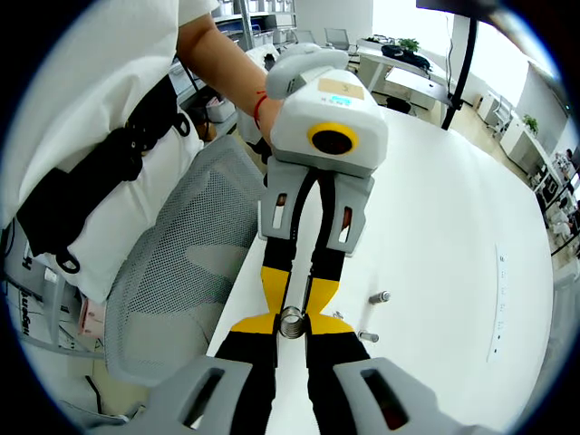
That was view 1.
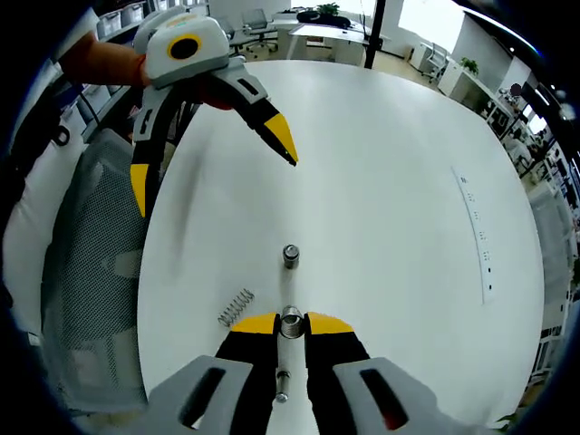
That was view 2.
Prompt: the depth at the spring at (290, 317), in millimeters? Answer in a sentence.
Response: The distance between the lens and the spring at (290, 317) is 110 millimetres.

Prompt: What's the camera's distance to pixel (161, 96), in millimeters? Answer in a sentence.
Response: Relative to the camera, pixel (161, 96) sits at a depth of 114 millimetres.

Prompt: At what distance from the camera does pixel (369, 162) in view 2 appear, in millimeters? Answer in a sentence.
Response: Seen from the camera, pixel (369, 162) in view 2 lies at a depth of 284 millimetres.

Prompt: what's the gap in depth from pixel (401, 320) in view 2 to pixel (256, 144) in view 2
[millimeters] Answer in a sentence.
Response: Compared with pixel (401, 320) in view 2, pixel (256, 144) in view 2 is farther from the lens by 101 millimetres.

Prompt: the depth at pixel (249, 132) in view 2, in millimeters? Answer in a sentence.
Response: The scene depth at pixel (249, 132) in view 2 is 306 millimetres.

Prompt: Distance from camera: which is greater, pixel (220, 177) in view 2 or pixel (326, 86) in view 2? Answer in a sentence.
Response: Between pixel (220, 177) in view 2 and pixel (326, 86) in view 2, the one lying at greater depth is pixel (326, 86) in view 2.

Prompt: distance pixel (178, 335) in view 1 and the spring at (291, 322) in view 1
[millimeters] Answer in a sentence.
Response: Measured in 3D, the distance from pixel (178, 335) in view 1 to the spring at (291, 322) in view 1 is 244 millimetres.

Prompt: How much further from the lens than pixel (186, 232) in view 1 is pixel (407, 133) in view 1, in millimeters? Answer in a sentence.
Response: Pixel (407, 133) in view 1 is farther from the camera than pixel (186, 232) in view 1 by 196 millimetres.

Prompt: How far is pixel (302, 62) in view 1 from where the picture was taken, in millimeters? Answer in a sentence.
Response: The distance from the camera to pixel (302, 62) in view 1 is 85 millimetres.

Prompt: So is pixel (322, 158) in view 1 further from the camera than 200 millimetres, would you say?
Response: No.

